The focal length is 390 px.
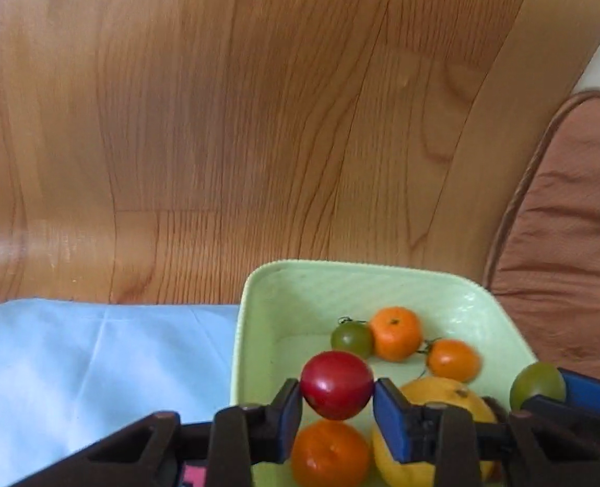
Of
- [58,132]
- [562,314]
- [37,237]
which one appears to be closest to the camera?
[58,132]

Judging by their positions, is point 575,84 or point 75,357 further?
point 575,84

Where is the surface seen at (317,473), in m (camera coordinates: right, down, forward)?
(0.006, 0.102, 0.153)

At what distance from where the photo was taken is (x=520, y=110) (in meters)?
0.265

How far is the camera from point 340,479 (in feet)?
0.493

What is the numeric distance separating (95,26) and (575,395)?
0.346m

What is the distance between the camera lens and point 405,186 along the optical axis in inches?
12.04

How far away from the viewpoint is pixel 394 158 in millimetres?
290

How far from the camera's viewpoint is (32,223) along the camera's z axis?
0.911ft

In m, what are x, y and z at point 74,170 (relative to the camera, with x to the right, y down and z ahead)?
(-0.174, -0.061, 0.261)

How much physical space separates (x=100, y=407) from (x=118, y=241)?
0.470 ft

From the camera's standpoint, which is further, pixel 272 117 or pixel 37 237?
pixel 37 237

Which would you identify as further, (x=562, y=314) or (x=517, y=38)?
(x=562, y=314)

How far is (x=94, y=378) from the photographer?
20.8 cm

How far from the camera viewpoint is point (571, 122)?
0.866 feet

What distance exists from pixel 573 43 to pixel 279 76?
0.733 feet

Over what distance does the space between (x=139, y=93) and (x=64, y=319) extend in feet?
0.544

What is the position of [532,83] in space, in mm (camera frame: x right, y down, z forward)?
(174, -132, 246)

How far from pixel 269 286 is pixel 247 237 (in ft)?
0.253

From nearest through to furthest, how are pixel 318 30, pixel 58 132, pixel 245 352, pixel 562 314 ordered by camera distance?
1. pixel 245 352
2. pixel 318 30
3. pixel 58 132
4. pixel 562 314

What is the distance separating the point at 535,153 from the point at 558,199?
0.174 ft

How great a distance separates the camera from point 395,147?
0.930 ft

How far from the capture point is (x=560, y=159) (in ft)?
0.921
